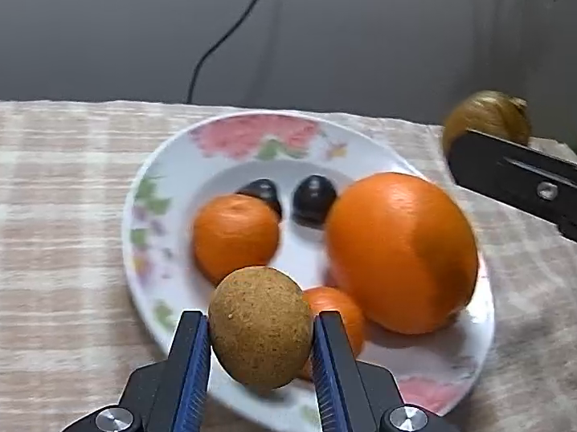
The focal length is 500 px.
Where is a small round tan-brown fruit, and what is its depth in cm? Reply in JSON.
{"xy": [259, 315], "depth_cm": 11.0}
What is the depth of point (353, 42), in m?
0.494
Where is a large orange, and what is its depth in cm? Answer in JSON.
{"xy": [398, 239], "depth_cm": 19.5}
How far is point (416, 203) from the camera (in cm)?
20.2
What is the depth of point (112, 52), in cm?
42.6
